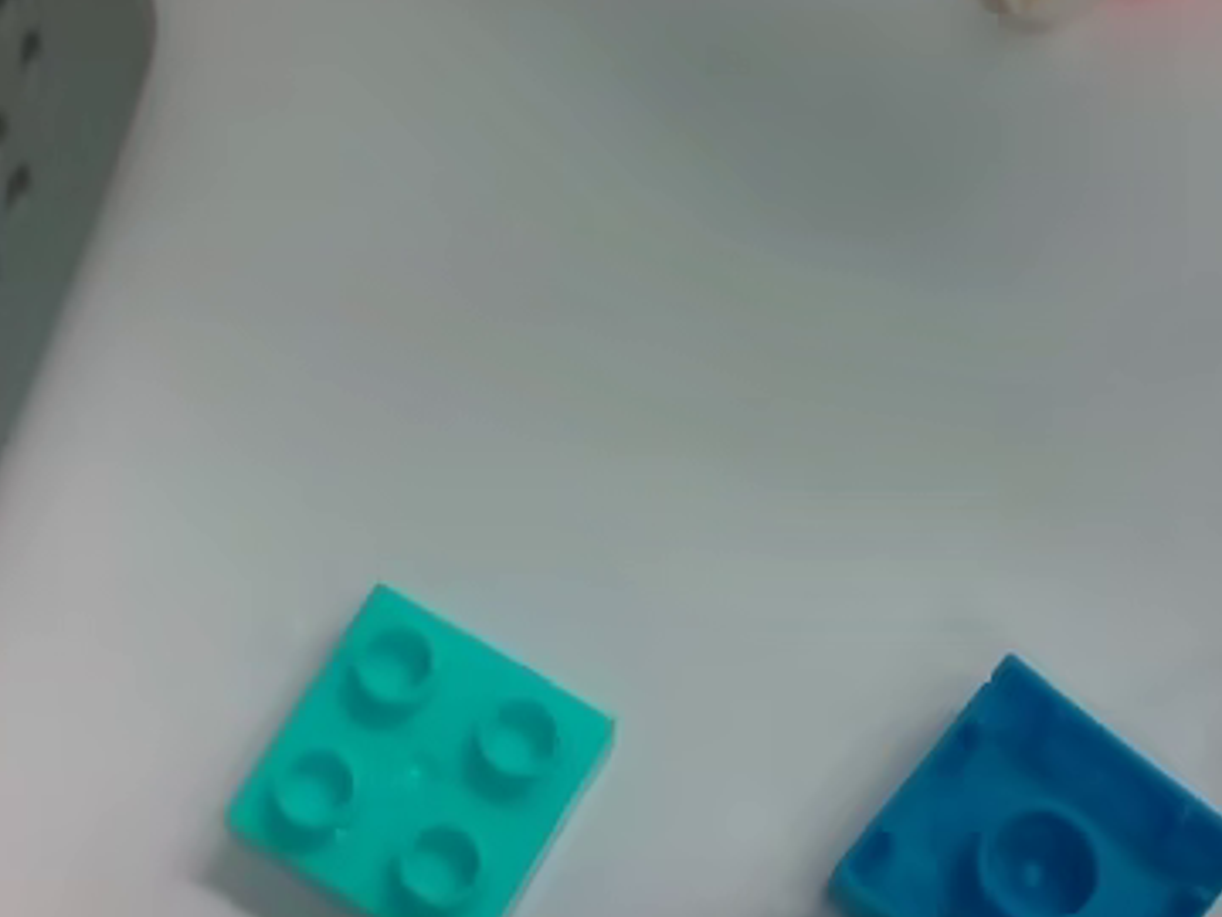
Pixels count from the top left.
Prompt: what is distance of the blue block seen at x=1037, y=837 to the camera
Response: 0.218 m.

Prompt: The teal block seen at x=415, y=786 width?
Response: 0.030 m.

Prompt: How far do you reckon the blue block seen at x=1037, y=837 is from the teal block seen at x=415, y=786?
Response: 0.066 m.

